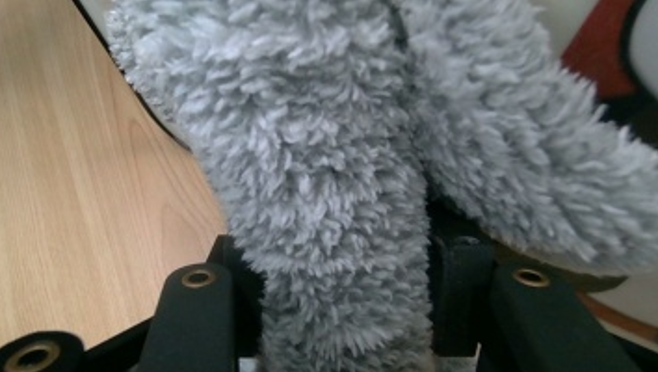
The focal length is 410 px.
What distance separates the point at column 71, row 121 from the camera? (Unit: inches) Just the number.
9.3
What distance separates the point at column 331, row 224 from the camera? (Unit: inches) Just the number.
2.8
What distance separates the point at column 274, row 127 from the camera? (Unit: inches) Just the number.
2.7
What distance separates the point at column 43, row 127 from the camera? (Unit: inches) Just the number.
9.5
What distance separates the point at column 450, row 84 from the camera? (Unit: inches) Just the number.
2.7
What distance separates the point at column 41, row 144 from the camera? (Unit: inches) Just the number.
9.3
